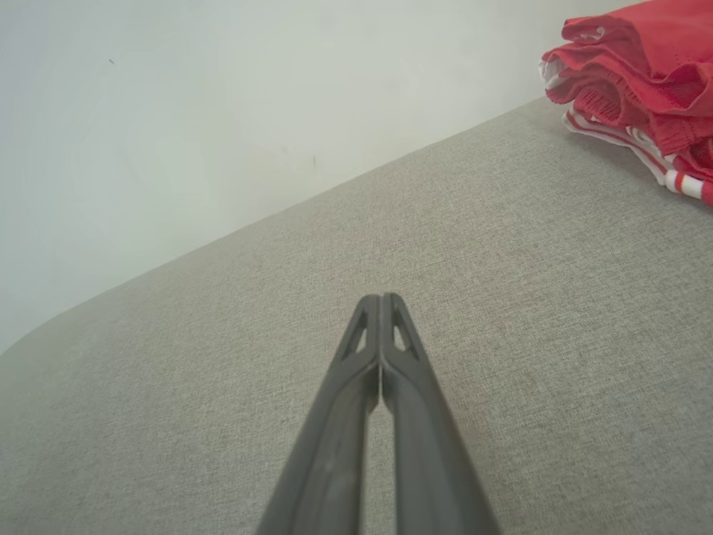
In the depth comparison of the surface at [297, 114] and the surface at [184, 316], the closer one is the surface at [184, 316].
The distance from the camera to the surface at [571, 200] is 22.3 centimetres.
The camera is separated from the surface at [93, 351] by 36.1 centimetres.
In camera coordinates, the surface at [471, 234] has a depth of 24.0 centimetres.
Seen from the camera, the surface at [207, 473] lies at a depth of 19.5 centimetres.
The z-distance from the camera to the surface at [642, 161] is 22.2 centimetres.
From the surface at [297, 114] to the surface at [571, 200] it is 46.6 centimetres.
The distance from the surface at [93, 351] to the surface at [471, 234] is 36.4 centimetres.
